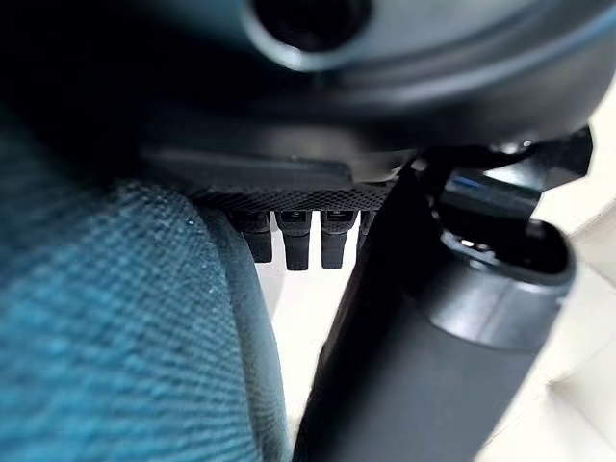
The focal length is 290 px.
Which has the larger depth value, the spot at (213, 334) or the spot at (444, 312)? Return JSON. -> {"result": "spot at (213, 334)"}
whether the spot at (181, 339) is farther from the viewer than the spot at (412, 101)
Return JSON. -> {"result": true}
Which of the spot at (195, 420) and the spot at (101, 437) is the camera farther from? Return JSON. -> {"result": "spot at (195, 420)"}
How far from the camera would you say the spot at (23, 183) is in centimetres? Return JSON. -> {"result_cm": 4.7}
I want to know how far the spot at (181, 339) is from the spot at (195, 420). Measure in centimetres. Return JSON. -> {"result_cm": 1.9}
